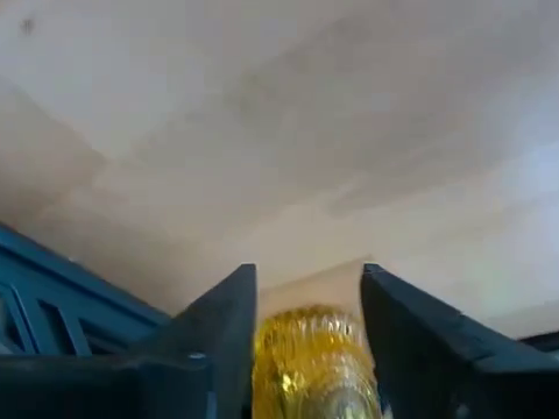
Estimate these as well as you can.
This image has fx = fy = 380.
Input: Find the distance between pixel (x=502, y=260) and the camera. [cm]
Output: 16.9
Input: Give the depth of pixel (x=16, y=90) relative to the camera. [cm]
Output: 10.1
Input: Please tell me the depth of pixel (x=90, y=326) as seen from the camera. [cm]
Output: 15.7
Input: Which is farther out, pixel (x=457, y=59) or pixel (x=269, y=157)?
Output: pixel (x=269, y=157)
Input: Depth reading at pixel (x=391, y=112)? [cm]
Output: 10.9
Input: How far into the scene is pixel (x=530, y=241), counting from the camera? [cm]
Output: 15.9
